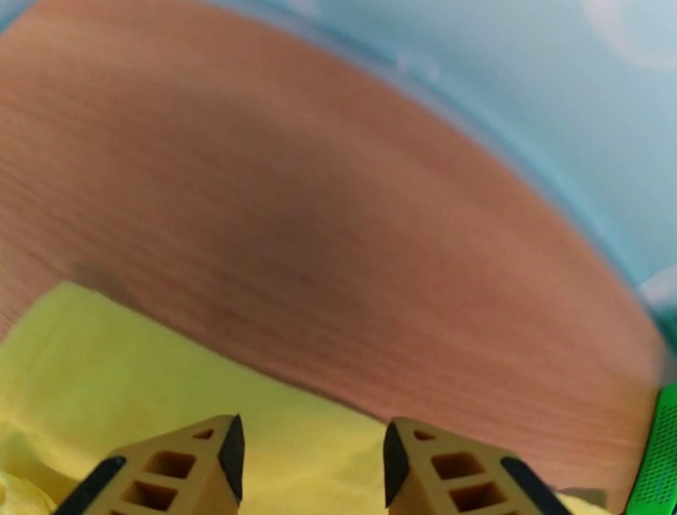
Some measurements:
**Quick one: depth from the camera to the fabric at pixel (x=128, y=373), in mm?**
The fabric at pixel (x=128, y=373) sits 118 mm from the camera.

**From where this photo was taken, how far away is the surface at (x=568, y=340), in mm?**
The estimated depth of the surface at (x=568, y=340) from the camera is 191 mm.

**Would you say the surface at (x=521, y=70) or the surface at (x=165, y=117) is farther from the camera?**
Of the surface at (x=521, y=70) and the surface at (x=165, y=117), the more distant from the viewpoint is the surface at (x=521, y=70).

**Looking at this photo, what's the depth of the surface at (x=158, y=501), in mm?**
The camera's distance to the surface at (x=158, y=501) comes out to 58 mm.

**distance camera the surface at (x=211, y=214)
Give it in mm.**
The scene depth at the surface at (x=211, y=214) is 142 mm.

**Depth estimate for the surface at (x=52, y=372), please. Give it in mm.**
The estimated depth of the surface at (x=52, y=372) from the camera is 106 mm.

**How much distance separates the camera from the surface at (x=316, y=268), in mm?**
The camera sees the surface at (x=316, y=268) at a depth of 151 mm.

